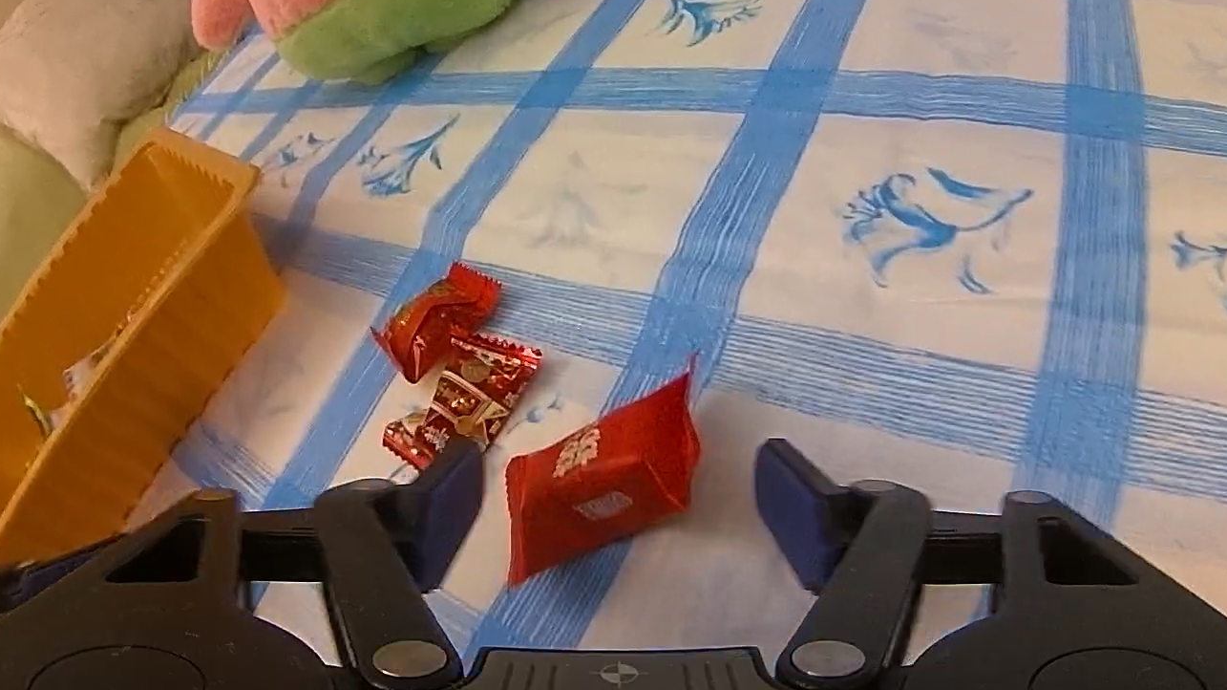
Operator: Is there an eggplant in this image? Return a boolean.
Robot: False
